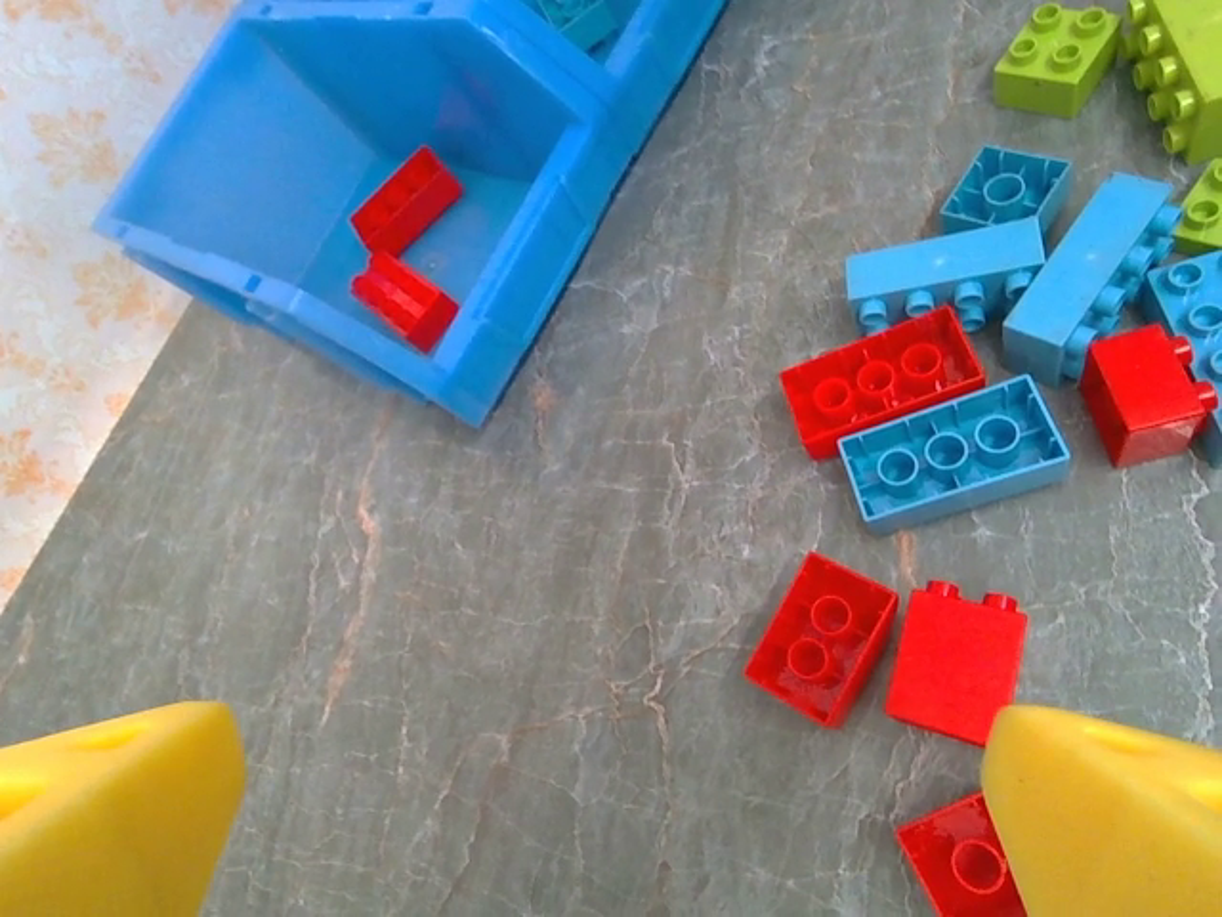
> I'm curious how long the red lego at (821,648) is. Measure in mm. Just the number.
47
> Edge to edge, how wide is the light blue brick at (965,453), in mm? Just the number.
35
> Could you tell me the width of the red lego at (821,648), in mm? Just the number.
33
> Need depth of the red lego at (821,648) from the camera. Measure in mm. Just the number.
242
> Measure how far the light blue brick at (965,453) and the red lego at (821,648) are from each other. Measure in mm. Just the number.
78
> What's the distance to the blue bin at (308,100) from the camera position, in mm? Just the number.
451
